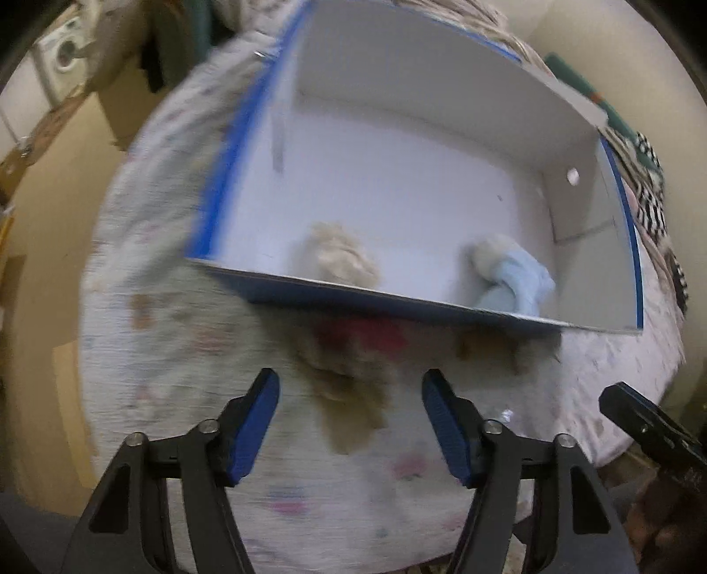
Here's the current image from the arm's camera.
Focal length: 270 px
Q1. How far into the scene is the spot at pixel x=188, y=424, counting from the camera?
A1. 5.9 inches

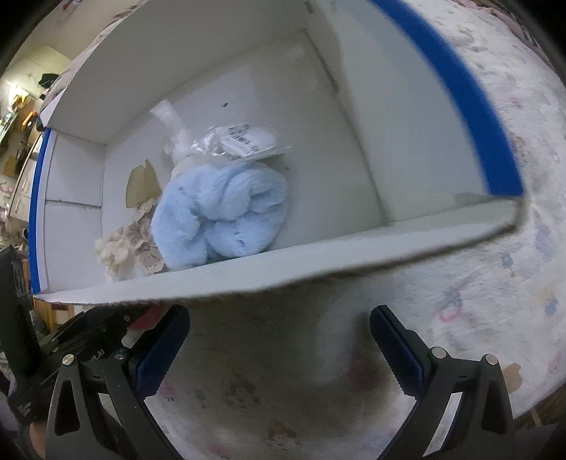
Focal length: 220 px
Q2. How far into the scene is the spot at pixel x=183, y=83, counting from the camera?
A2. 7.2 inches

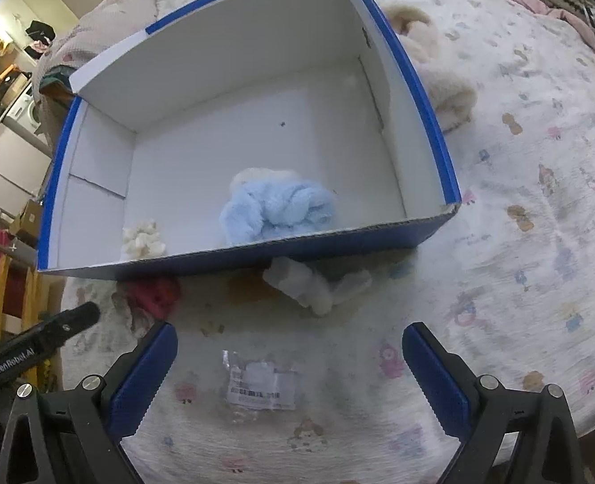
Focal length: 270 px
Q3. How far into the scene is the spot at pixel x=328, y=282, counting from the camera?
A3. 8.4 inches

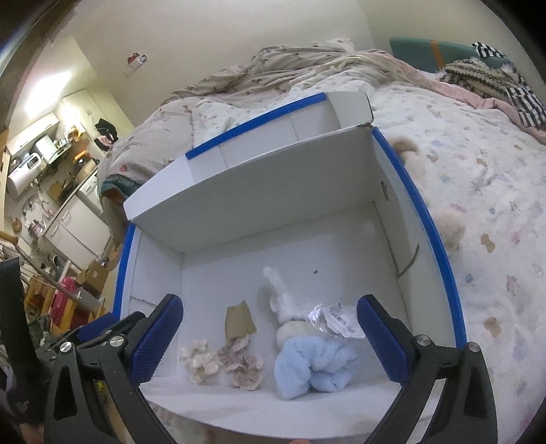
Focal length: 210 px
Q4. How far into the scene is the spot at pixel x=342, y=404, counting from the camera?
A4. 4.7 inches

